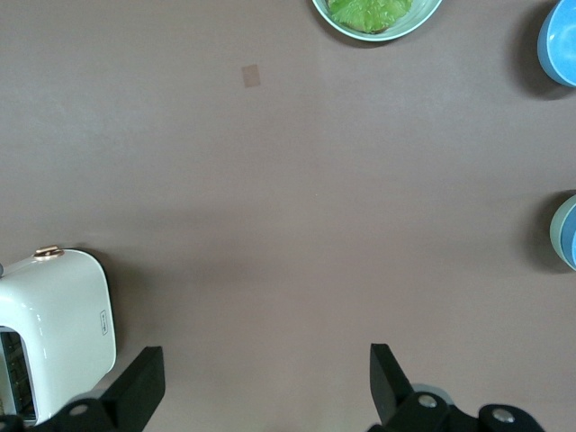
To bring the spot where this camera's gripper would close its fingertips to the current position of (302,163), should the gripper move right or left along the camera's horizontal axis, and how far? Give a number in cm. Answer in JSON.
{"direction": "right", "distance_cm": 2.9}

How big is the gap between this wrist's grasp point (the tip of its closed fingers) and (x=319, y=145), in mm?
410

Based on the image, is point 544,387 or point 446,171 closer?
point 446,171

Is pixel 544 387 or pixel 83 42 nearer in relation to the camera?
pixel 83 42

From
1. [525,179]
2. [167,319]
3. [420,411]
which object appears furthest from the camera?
[167,319]

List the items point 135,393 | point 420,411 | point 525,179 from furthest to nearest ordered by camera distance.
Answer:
point 525,179 > point 135,393 > point 420,411

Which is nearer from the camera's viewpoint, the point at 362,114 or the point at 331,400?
the point at 362,114

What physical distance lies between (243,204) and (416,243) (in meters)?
0.283

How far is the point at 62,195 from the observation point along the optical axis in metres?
0.559

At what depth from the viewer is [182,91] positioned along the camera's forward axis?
0.521 metres

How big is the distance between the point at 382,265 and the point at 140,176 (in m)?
0.413

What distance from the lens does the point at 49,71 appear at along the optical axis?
1.708 ft

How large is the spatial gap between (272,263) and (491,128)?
15.55 inches

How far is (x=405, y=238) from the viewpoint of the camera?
1.828ft

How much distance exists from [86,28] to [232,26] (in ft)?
0.706

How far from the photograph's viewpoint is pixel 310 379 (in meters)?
0.616

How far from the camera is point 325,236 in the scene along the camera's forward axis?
560mm

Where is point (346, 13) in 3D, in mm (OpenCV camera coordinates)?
(74, -272, 458)

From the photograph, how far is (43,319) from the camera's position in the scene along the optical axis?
439 mm

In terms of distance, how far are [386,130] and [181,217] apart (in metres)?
0.347

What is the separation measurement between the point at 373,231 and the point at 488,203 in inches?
7.16

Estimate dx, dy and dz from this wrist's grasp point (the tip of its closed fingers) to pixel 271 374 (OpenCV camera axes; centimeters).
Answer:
(-2.4, 21.3, 45.3)

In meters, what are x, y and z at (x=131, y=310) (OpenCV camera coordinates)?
(-0.274, 0.156, 0.599)

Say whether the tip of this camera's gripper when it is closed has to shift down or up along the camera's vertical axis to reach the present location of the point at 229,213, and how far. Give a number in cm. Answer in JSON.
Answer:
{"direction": "up", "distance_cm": 7.2}

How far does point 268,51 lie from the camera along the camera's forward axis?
50.6 centimetres

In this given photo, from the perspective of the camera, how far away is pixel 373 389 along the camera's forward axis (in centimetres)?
14.1

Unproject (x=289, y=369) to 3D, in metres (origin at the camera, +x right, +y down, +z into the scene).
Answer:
(-0.003, 0.264, 0.613)
